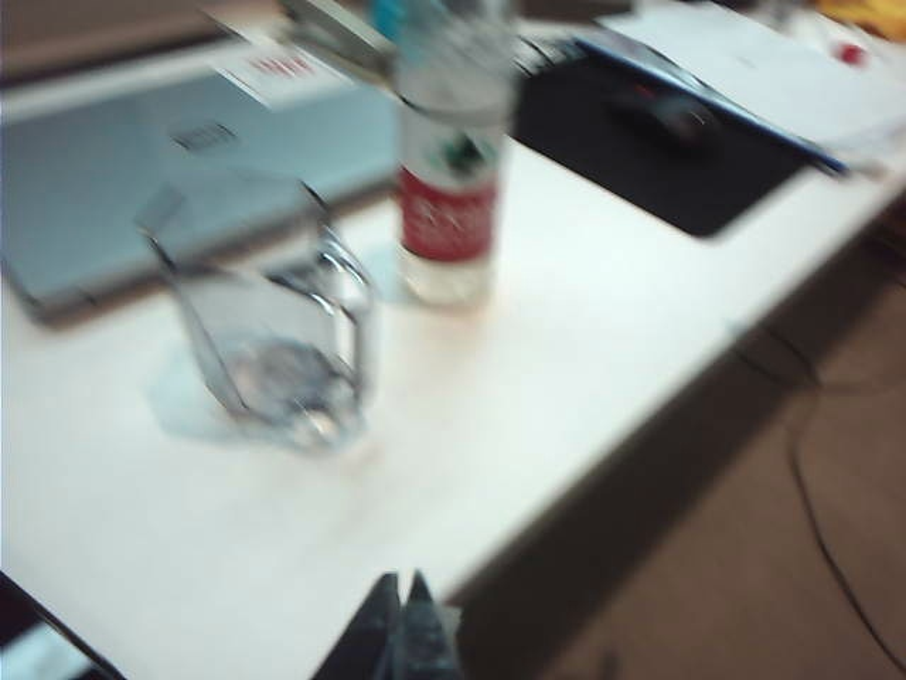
> need the TCP aimed at the bottle at (455, 63), camera frame up or down?
A) up
B) down
A
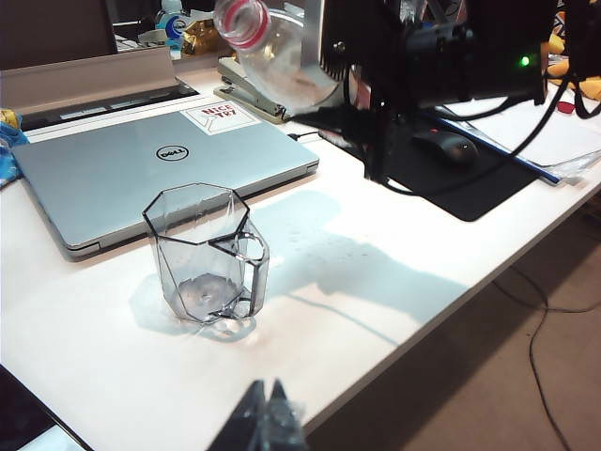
> need the TCP aimed at the bottle at (272, 27), camera frame up or down?
A) down
B) up
B
